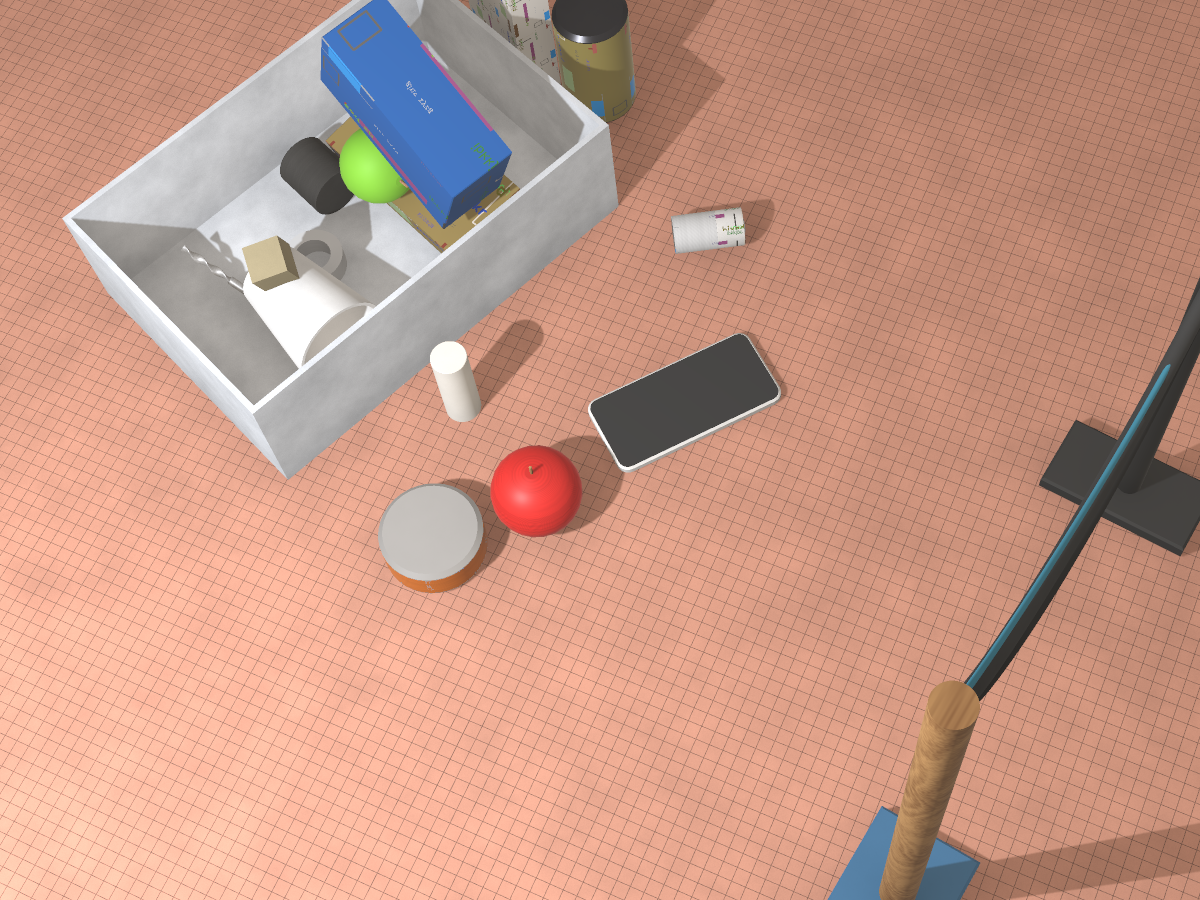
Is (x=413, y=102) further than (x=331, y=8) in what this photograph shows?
No

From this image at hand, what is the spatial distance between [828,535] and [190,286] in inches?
23.82

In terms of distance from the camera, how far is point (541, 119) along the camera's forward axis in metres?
1.61

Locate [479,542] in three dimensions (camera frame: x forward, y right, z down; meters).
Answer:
(1.454, -0.096, 0.074)

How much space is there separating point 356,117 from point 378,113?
7.6 cm

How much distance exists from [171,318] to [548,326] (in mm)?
333

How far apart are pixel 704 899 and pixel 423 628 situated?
0.31 metres

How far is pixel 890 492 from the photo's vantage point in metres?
1.48

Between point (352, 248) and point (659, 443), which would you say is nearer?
point (659, 443)

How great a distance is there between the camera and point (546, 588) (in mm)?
1467

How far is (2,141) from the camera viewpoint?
1709 millimetres

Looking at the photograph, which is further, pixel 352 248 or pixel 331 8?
pixel 331 8

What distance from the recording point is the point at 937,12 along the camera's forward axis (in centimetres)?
169.1

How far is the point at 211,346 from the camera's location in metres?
1.59

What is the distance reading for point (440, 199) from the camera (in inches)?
58.06

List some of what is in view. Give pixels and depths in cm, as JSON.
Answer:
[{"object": "cylinder", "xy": [315, 175], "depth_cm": 160.3}]

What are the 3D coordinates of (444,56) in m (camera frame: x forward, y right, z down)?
(1.694, -0.144, -0.365)

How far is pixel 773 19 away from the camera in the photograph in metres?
1.70
